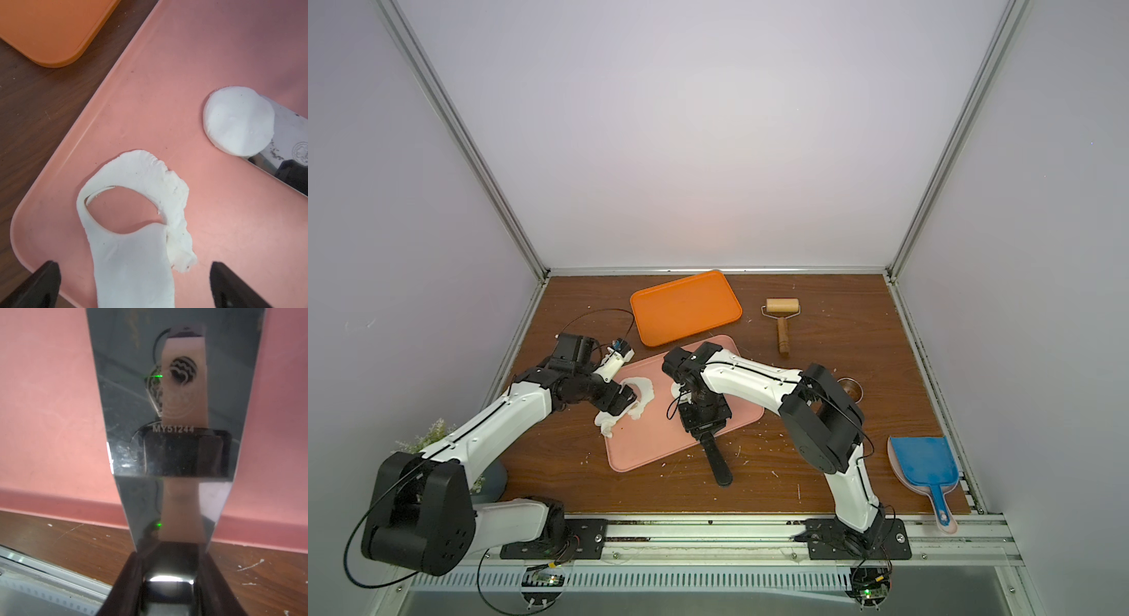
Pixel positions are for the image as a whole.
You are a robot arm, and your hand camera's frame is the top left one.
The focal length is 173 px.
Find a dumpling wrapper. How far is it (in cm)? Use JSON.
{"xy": [237, 121], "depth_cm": 16.3}
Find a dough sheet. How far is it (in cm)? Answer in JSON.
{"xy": [125, 170], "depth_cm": 16.0}
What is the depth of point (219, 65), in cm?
17.5
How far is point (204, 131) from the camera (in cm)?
16.8
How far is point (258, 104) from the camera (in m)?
0.164
